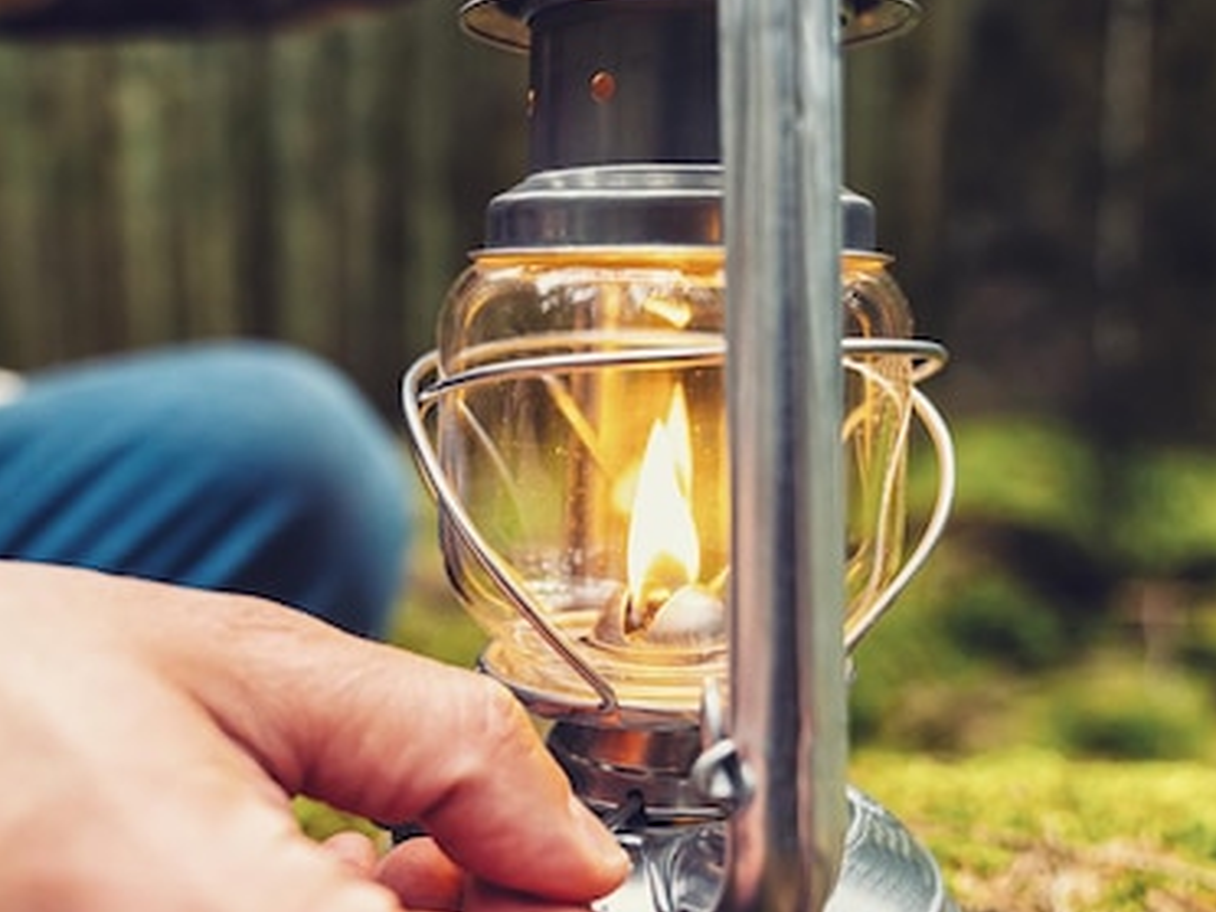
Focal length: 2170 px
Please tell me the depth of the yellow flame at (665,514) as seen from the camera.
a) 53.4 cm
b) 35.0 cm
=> b
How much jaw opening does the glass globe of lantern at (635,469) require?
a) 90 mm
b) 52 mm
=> a
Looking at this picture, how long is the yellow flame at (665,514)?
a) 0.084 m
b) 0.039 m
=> b
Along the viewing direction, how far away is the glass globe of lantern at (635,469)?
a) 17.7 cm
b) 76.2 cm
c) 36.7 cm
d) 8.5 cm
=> c
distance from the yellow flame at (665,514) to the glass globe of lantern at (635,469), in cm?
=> 1.9 cm.
